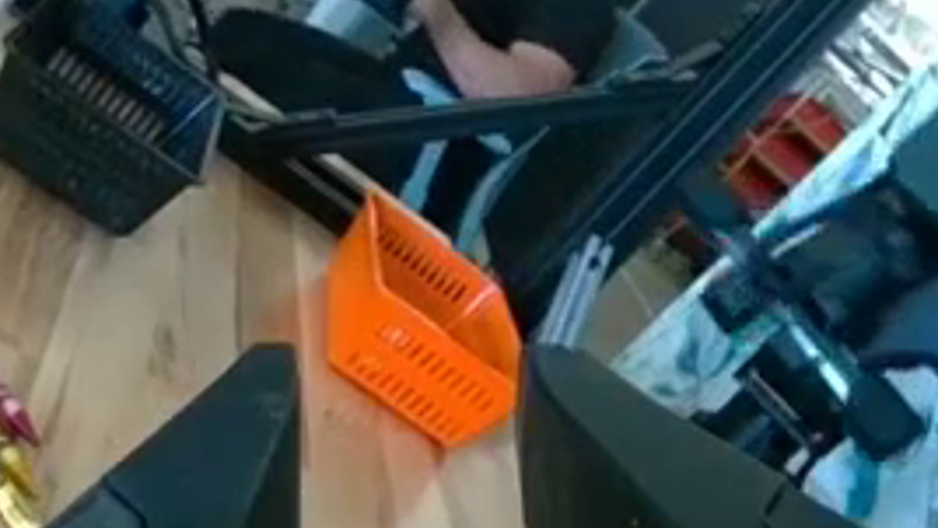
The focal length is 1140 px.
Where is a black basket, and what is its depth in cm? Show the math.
Pixel: (96, 120)
Edges: (7, 53), (192, 181)
Size in pixels = sqrt((192 - 7)^2 + (181 - 53)^2) = 225 px
True size: about 10.2 cm
Depth = focal length * true size / size in pixels = 1140 * 10.2 / 225 = 51.7 cm
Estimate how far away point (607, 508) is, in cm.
8.0
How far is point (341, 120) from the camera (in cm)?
77.6
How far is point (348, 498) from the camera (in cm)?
51.0
